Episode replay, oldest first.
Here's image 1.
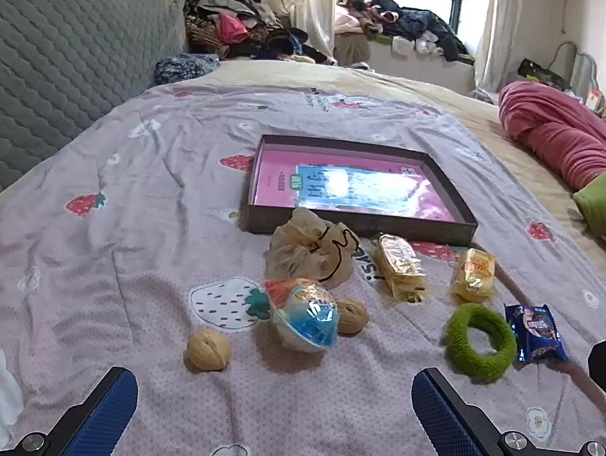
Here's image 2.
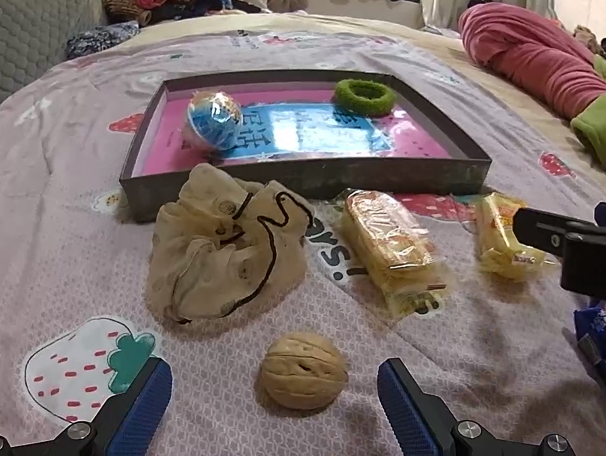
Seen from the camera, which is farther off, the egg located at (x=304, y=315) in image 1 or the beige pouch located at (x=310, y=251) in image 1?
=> The beige pouch
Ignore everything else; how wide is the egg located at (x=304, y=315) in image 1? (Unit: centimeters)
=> Around 5.1 cm
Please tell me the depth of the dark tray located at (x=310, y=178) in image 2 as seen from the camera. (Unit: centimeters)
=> Around 22.4 cm
